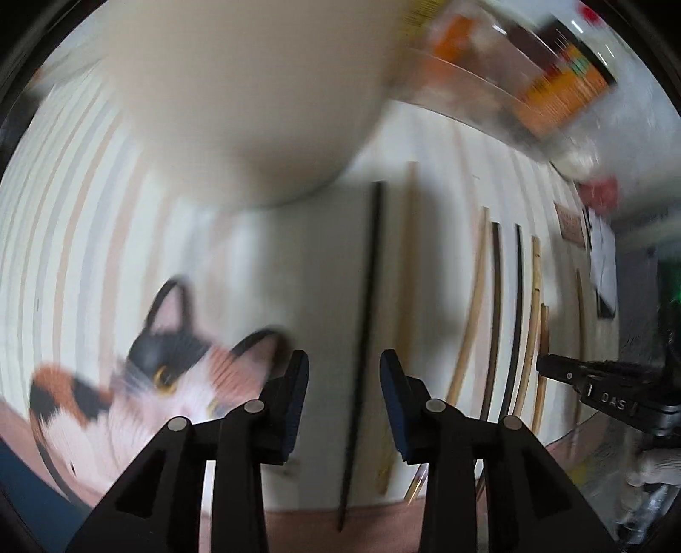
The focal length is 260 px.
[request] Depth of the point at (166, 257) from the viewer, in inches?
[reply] 5.7 inches.
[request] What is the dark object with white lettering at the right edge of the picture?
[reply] It looks like the black jaw of another gripper.
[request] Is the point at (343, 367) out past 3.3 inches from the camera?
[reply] Yes.
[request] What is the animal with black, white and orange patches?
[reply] A printed calico cat
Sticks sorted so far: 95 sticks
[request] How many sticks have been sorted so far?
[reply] So far, 95 sticks have been sorted.
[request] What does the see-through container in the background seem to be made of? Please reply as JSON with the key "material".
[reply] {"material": "clear plastic"}
